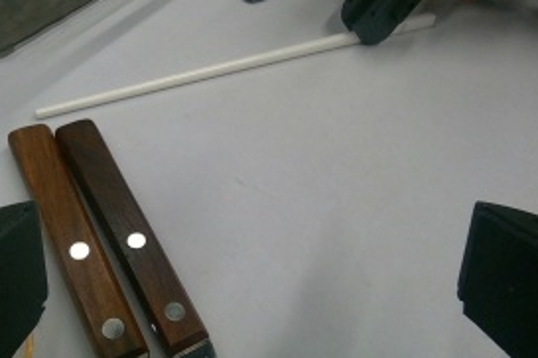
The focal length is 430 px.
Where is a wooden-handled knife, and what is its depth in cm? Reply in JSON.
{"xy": [115, 337], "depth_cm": 11.8}
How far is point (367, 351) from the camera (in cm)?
13.4
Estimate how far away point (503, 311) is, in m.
0.07
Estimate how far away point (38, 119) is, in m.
0.18
